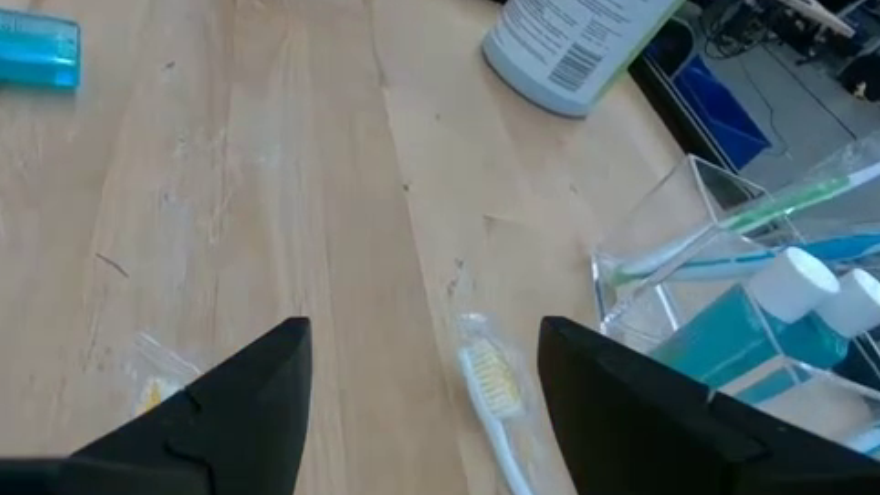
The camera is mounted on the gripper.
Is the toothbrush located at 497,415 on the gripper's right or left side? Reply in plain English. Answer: Horizontally, the toothbrush located at 497,415 is offset from the gripper to the right.
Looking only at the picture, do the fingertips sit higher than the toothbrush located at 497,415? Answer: Yes.
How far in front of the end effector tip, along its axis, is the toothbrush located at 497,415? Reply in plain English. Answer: Counting only the direction the gripper points, the toothbrush located at 497,415 is ahead of the jaw tips by 101 mm.
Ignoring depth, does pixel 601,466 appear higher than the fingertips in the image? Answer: No.
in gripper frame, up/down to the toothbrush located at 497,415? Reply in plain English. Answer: The tool-frame vertical offset from the gripper line to the toothbrush located at 497,415 comes out to 94 mm down.
